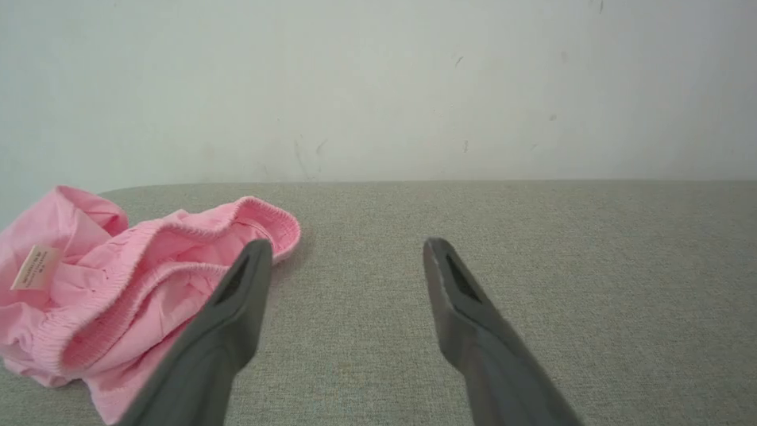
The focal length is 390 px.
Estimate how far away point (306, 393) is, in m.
0.23
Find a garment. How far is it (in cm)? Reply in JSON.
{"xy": [90, 329], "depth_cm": 21.3}
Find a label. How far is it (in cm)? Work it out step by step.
Location: (40, 264)
Endpoints: (28, 289), (49, 247)
Size in the image = √((49 − 28)² + (289 − 247)²) = 47 px
True size ≈ 2.5 cm
Distance = focal length × true size / size in the image = 390 × 2.5 / 47 = 20.7 cm
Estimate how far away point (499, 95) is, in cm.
56.3
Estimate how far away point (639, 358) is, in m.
0.25
